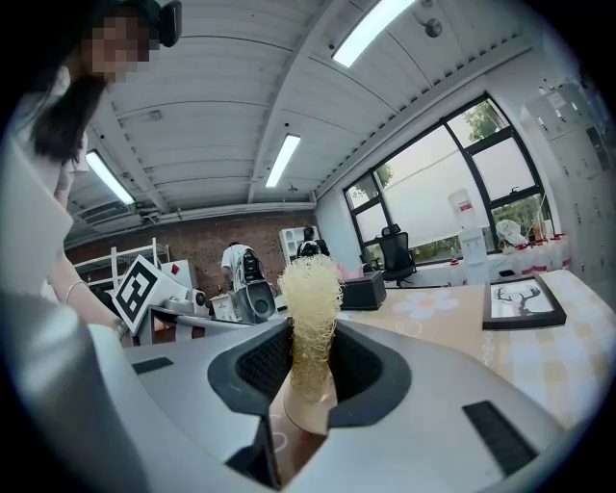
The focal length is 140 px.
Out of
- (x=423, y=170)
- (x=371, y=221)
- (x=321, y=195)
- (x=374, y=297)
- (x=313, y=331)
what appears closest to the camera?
(x=313, y=331)

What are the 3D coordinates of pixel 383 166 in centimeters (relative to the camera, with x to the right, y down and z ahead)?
(155.7, -173.1, 267.2)

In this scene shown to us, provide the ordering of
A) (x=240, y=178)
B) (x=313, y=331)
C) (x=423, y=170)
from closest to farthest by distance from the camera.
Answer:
(x=313, y=331)
(x=423, y=170)
(x=240, y=178)

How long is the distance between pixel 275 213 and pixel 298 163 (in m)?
1.55

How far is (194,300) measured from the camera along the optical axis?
14.8 centimetres

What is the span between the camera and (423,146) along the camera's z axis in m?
1.88

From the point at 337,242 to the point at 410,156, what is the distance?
2572mm

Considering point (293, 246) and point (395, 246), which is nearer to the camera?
point (395, 246)

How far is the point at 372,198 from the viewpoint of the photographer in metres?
3.03

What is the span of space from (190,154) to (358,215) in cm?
363.0

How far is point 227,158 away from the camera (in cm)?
202.3

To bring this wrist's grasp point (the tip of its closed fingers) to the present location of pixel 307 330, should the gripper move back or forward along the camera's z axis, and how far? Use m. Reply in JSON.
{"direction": "back", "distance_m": 0.026}

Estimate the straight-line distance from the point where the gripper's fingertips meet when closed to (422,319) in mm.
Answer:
321

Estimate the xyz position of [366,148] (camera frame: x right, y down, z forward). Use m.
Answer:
(1.106, -1.957, 2.459)

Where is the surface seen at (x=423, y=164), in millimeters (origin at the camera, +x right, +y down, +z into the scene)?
(2003, -1481, 1995)

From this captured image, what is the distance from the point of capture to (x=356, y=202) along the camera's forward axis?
11.249 feet

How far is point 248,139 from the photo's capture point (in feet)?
5.91

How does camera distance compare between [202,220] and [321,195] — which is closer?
[202,220]

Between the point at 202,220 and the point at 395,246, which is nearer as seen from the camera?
the point at 395,246

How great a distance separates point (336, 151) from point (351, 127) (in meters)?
0.61

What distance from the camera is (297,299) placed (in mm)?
86

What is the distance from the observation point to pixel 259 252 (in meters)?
3.43

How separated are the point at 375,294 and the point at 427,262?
269.7 centimetres

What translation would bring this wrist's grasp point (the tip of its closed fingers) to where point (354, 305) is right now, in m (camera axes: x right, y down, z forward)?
(0.149, 0.135, 0.330)

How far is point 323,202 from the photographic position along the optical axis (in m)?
4.00

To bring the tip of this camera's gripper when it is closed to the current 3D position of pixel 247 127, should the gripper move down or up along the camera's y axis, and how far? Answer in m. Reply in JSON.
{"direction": "up", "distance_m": 1.730}

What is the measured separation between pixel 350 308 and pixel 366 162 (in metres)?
3.15
